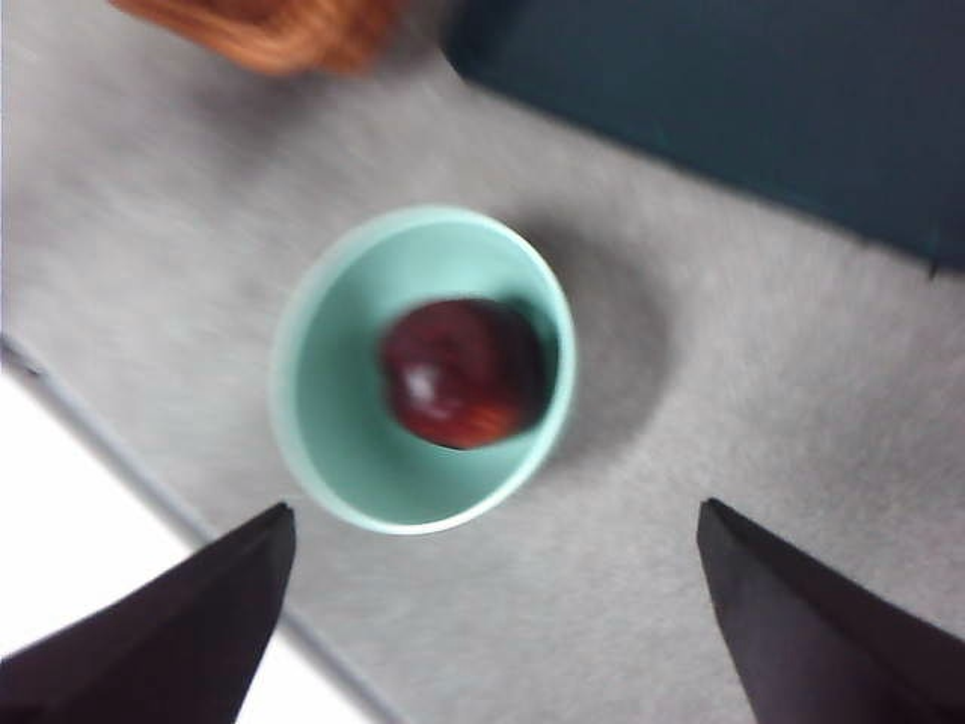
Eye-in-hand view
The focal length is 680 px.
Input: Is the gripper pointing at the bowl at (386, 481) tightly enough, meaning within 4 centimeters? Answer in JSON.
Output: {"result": false}
